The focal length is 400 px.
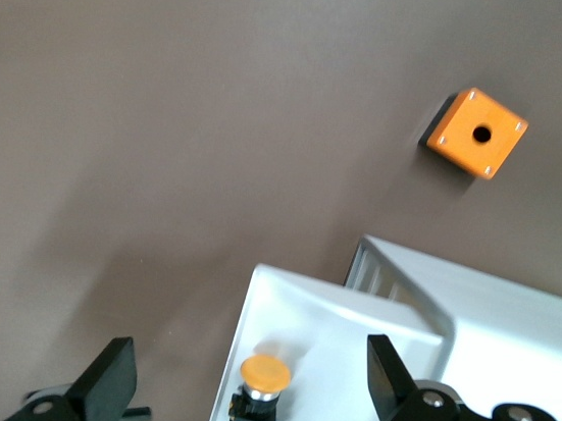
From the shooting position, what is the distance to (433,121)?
49.5cm

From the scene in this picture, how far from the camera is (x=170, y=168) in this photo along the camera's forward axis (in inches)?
20.06

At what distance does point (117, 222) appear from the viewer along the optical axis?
0.523 meters

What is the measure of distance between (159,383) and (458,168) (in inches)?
19.85

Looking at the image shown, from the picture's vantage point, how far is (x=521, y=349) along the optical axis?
260 millimetres

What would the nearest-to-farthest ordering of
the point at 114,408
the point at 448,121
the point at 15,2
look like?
the point at 114,408, the point at 448,121, the point at 15,2

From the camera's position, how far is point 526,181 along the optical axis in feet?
1.671

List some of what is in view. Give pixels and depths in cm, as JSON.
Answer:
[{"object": "button", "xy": [264, 373], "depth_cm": 30.1}]

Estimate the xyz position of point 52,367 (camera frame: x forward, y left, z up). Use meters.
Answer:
(0.562, 0.327, -0.225)

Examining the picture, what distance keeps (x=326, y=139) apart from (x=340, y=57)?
0.332ft

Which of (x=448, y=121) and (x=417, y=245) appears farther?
(x=417, y=245)

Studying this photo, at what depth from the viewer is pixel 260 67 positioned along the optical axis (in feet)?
1.594

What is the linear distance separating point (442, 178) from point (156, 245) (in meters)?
0.385

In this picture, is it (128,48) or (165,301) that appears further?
(165,301)

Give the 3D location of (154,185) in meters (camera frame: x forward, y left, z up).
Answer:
(0.513, 0.165, 0.034)

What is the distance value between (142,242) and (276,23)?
1.083 feet

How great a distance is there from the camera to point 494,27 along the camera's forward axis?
1.555 ft

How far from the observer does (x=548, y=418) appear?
9.7 cm
